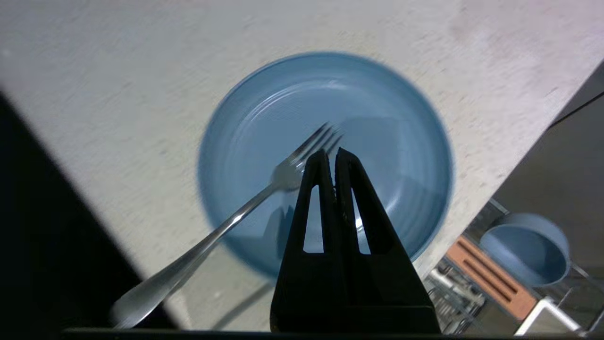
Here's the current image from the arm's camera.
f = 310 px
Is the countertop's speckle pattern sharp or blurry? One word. Blurry
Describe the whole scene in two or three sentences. A fork rests with its tines on a blue plate, on a pale speckled countertop, with a black gripper reaching over them. At the lower right, beyond the counter edge, a blue bowl or cup sits in what looks like a wire rack, near a brown slatted item. The left edge of the view is dark.
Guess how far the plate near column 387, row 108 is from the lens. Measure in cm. 26 cm
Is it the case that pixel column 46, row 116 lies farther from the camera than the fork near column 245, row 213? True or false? true
